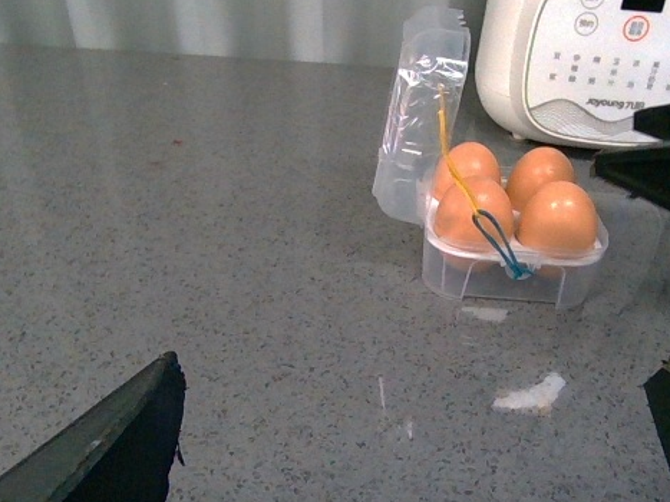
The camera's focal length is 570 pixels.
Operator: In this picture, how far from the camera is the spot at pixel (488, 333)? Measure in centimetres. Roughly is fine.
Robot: 29 cm.
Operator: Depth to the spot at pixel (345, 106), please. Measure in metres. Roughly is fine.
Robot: 0.59 m.
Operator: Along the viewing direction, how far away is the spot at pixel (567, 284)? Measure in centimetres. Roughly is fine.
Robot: 30 cm.
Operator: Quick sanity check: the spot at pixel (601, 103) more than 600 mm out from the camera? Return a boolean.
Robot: False
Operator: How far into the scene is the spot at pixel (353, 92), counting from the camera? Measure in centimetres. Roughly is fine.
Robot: 64 cm.
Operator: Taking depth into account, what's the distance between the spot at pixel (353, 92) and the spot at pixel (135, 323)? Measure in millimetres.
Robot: 424 mm.
